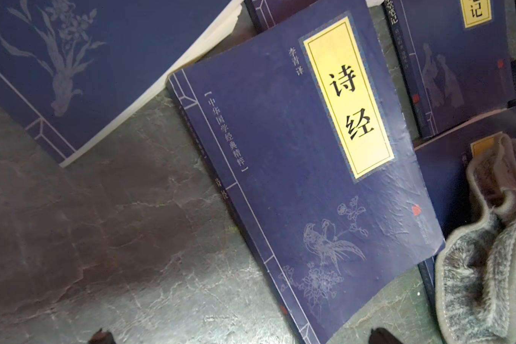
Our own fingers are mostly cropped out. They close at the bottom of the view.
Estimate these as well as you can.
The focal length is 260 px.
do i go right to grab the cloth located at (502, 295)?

Yes

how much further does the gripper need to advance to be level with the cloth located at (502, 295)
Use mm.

Roughly 80mm ahead of the tips.

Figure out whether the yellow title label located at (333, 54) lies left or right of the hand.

Hmm, right.

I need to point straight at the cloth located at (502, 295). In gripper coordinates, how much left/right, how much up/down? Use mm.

Shift 198mm to the right and 62mm down.

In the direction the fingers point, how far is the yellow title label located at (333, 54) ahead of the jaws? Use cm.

Estimated 12.5cm.

